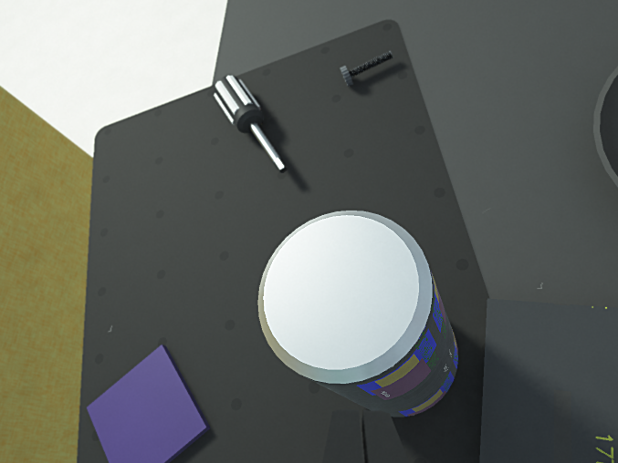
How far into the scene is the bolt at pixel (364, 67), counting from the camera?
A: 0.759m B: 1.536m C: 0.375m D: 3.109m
C

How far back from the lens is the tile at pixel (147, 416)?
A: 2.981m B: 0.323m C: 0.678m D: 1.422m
B

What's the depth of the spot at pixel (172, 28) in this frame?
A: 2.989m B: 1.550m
B

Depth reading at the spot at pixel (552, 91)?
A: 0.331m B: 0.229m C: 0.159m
A

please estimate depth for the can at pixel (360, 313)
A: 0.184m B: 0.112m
A

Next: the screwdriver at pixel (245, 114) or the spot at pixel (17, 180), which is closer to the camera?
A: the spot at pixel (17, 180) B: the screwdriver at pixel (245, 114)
B

